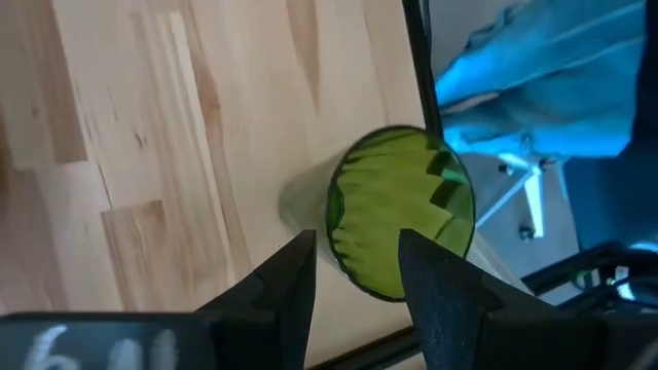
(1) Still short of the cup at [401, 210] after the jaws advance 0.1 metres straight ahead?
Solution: no
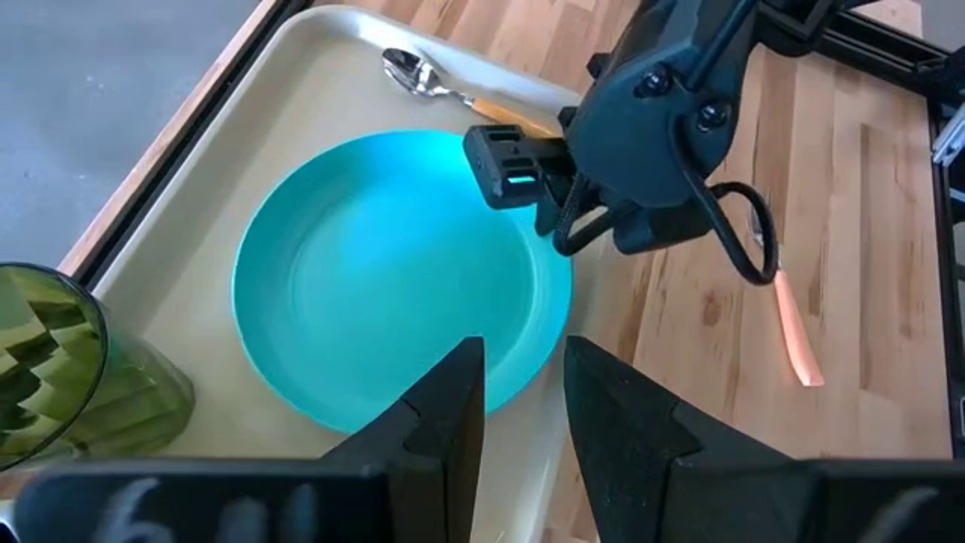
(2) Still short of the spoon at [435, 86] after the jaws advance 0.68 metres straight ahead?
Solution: no
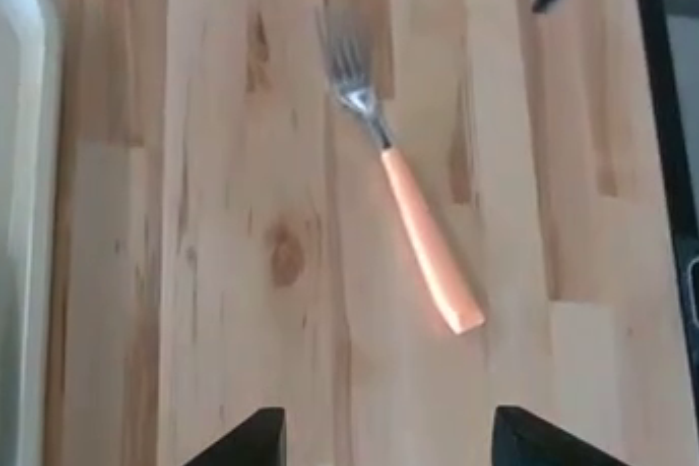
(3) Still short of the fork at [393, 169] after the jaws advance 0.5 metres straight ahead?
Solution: no
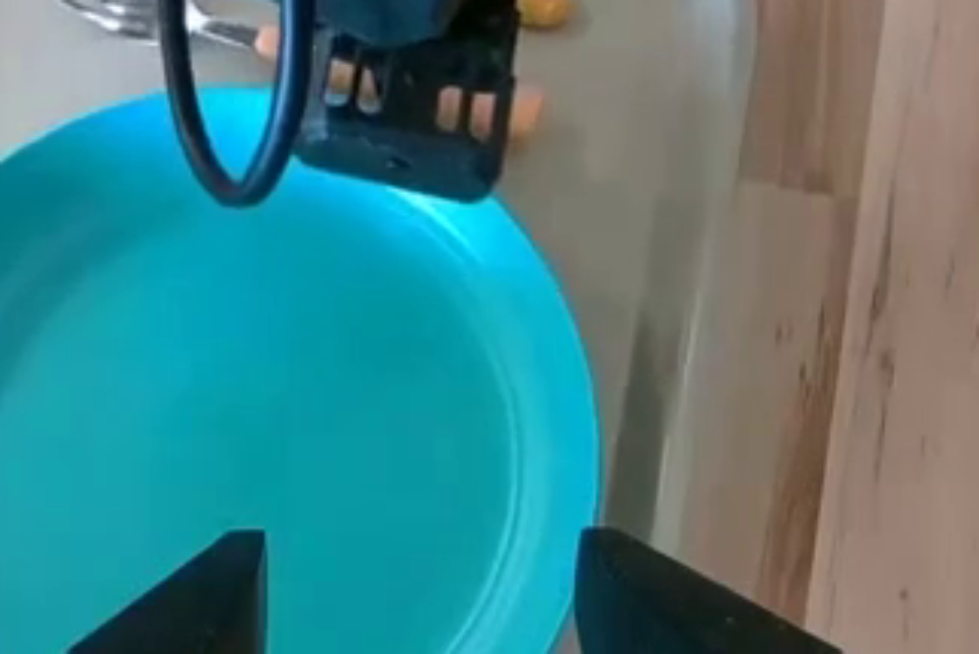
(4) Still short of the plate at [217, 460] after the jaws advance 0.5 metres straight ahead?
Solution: no
